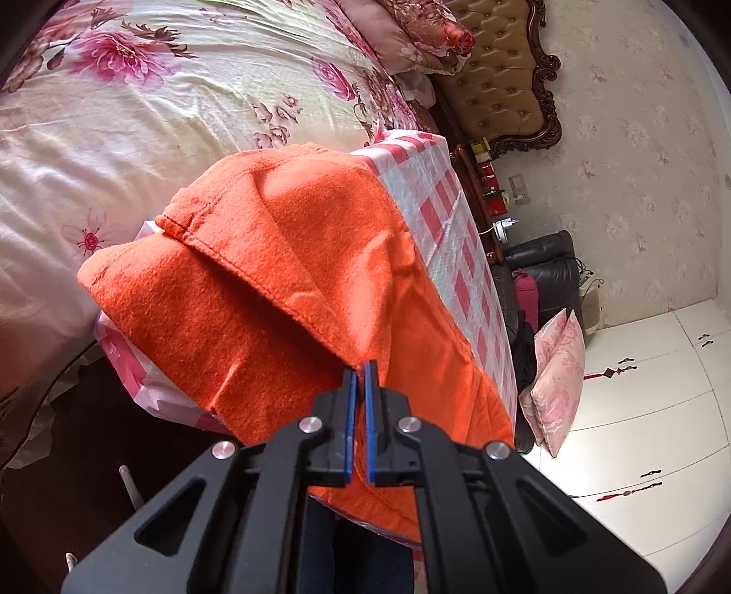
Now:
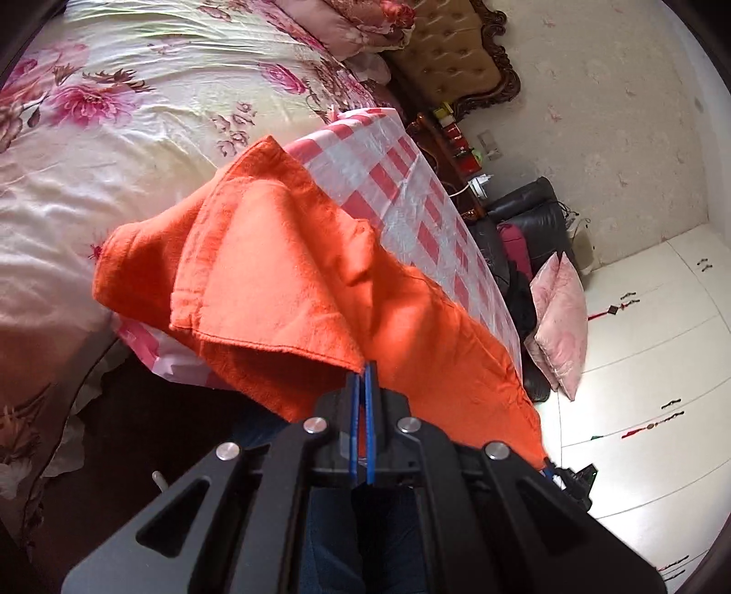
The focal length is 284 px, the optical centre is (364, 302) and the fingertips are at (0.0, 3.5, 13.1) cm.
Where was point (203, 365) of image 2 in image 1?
[194, 409]
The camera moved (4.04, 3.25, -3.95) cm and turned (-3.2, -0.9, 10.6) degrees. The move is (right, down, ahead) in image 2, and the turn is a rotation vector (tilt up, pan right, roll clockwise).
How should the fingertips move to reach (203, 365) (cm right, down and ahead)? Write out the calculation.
Same point in image 1: (194, 409)
Lens distortion: too large to triangulate
Depth by eye ≈ 22.7 cm
Right of the camera ≈ -14.9 cm
Down from the camera ≈ 5.8 cm
From the fingertips = (right, down, depth) − fingertips = (-14.9, 5.8, 22.7) − (0.0, 3.5, 13.1) = (-14.9, 2.3, 9.6) cm
Is that point where the fingertips would close? no
